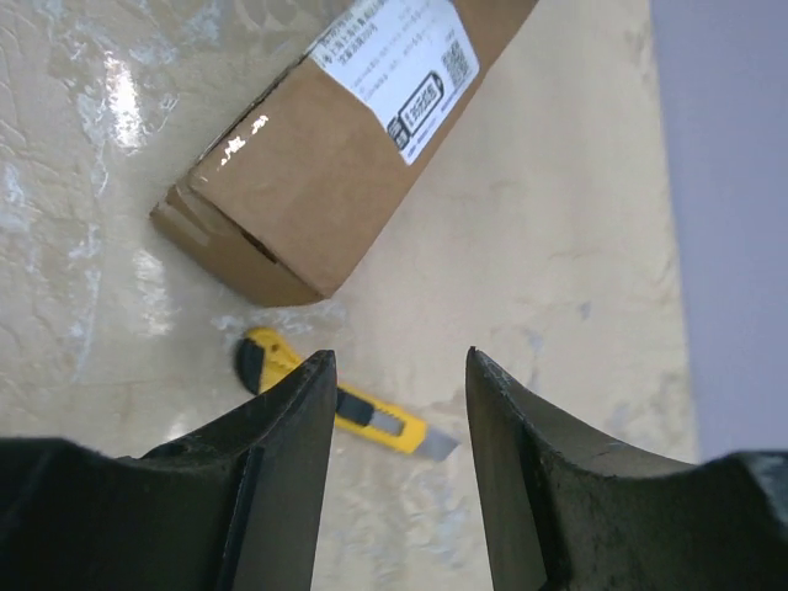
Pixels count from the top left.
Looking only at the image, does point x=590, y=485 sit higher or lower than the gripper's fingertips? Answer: Lower.
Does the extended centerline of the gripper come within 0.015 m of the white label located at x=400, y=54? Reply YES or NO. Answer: NO.
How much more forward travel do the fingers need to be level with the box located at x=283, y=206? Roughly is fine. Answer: 0.06 m.
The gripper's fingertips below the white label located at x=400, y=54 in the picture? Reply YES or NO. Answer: YES.
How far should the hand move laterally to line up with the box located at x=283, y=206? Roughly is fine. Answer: 0.04 m to the left.
